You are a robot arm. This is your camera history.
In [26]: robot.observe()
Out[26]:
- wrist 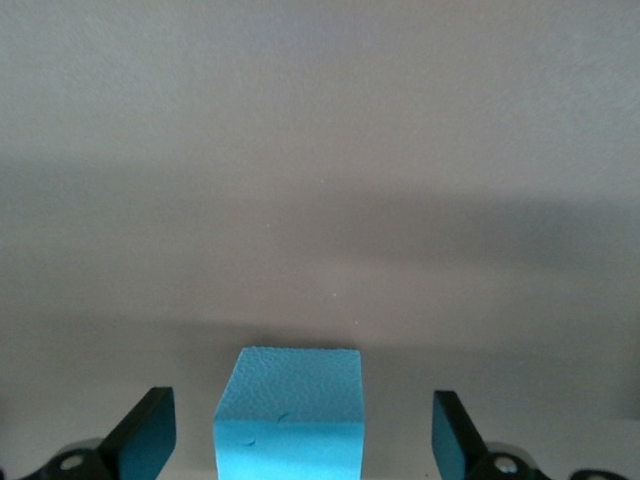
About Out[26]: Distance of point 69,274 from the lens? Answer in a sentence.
That's 21.2 centimeters.
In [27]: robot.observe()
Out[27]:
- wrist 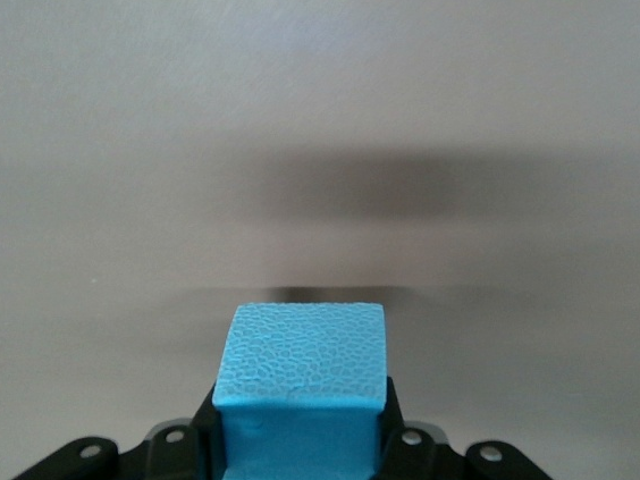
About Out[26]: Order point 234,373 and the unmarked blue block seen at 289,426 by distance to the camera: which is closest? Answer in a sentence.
The unmarked blue block seen at 289,426 is nearer.
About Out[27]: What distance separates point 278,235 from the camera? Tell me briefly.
Roughly 21.1 centimeters.
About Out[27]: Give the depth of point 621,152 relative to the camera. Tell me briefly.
18.8 centimeters, roughly.
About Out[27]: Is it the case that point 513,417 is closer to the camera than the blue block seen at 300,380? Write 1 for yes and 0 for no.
0
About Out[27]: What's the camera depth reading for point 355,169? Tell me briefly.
Somewhere near 19.9 centimeters.
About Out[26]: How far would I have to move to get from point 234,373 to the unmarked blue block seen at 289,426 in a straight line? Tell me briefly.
approx 4.3 centimeters
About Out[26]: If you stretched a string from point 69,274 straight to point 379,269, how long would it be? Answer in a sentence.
I'd say 14.8 centimeters.
